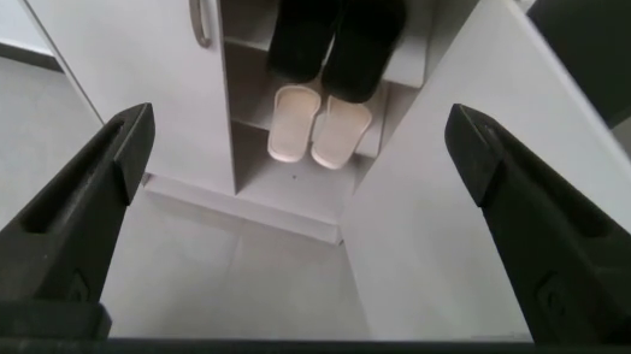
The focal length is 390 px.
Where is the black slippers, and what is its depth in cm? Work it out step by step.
Position in the image: (332, 23)
Endpoints: (280, 10), (392, 50)
Span in the image = √((392 − 280)² + (50 − 10)²) = 119 px
True span ≈ 18.6 cm
Depth = focal length × true span / span in the image = 390 × 18.6 / 119 = 61.0 cm
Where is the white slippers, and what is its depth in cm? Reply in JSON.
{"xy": [293, 125], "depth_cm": 80.7}
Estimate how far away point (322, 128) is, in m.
0.801
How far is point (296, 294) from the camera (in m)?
1.039
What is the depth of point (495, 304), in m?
0.420
